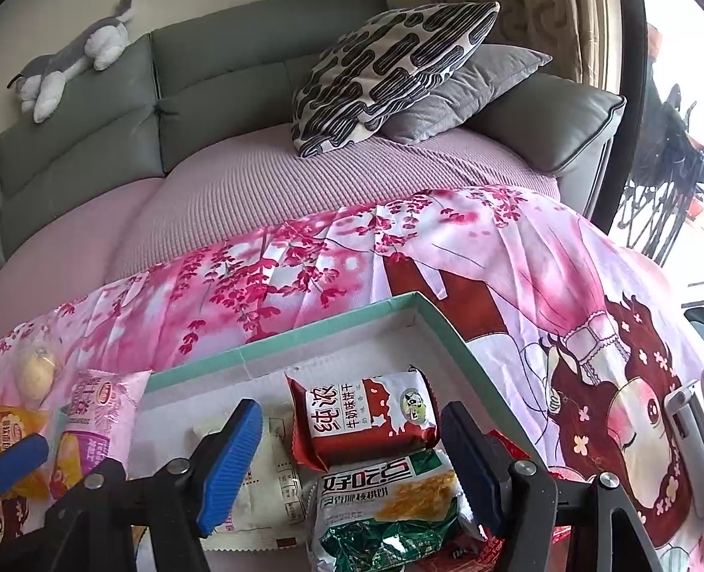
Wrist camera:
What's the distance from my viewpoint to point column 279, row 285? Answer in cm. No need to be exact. 26 centimetres
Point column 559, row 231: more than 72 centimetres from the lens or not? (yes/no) No
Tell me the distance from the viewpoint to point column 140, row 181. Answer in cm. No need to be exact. 72 centimetres
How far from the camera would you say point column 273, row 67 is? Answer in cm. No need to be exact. 73 centimetres
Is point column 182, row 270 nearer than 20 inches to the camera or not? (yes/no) Yes
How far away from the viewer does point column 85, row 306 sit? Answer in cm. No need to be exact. 28 centimetres
